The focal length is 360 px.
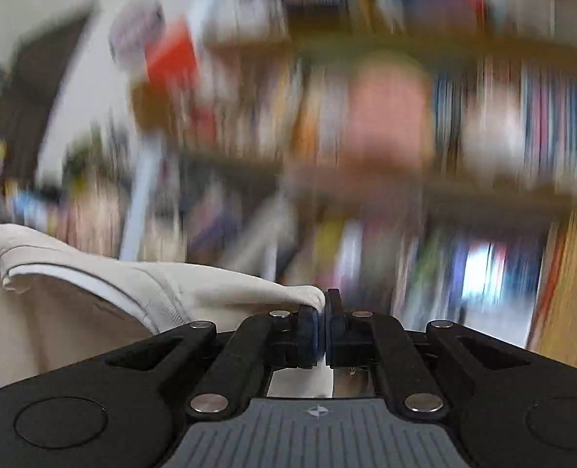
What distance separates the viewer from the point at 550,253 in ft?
1.463

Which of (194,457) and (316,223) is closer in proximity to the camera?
(194,457)

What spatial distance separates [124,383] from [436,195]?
52.2 centimetres

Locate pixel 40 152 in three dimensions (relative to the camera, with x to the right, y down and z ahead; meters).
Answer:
(-1.212, -0.368, 1.442)

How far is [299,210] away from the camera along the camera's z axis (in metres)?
0.654

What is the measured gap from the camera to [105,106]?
1.271m

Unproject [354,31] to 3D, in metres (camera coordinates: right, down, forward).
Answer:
(0.120, -0.378, 0.600)

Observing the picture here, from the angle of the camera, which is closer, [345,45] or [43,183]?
[345,45]

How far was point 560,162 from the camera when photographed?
425mm

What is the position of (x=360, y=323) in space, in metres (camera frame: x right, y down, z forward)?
(0.020, 0.025, 0.098)

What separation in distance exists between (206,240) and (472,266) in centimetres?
49.5

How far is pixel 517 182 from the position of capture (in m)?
0.448

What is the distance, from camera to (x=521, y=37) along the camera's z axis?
45.2cm

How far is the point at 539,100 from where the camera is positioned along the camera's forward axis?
1.475 feet

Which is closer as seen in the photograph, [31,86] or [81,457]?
[81,457]

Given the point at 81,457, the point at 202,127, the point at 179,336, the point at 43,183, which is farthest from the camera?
the point at 43,183

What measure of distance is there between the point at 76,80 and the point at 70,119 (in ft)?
0.775

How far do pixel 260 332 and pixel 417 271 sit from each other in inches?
17.82

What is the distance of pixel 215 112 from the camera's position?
0.729 m

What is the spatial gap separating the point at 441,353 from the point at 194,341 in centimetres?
5.8

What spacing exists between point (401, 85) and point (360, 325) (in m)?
0.503

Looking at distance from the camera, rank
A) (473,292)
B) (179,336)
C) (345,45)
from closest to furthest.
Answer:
1. (179,336)
2. (473,292)
3. (345,45)

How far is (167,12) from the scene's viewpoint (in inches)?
49.08
